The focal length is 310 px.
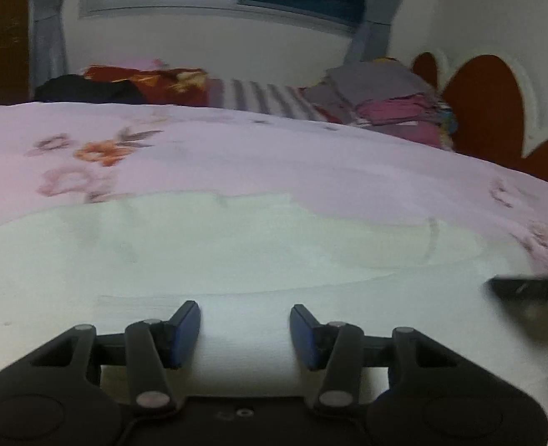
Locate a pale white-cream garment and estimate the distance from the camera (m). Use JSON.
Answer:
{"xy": [211, 254], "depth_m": 0.191}

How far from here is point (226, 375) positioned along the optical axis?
13.2 cm

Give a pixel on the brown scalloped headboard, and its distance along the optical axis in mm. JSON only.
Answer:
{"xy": [483, 103], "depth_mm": 1134}

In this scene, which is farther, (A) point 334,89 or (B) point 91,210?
(A) point 334,89

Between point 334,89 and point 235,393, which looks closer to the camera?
point 235,393

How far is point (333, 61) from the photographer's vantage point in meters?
1.661

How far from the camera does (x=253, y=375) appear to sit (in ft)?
0.444

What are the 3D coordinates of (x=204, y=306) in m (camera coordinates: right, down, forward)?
(-0.037, 0.045, 0.161)

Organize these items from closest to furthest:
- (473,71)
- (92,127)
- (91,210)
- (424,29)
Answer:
(91,210) < (92,127) < (473,71) < (424,29)

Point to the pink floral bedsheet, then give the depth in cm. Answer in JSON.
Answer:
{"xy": [253, 154], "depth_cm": 30.7}

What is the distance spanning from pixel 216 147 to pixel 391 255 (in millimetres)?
194

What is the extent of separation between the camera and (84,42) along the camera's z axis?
1.293 meters

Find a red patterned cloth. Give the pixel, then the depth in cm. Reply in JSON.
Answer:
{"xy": [153, 83], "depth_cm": 104.1}

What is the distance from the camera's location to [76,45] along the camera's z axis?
128.6 centimetres

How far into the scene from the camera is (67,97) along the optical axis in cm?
74.7

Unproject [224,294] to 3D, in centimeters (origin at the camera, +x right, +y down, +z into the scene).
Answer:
(-2.8, 4.0, 16.9)

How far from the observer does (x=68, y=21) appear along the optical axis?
1.182m

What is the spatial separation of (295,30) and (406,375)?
1853 mm

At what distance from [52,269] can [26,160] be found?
6.16 inches

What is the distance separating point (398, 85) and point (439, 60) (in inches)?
19.02

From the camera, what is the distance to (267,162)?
11.83 inches
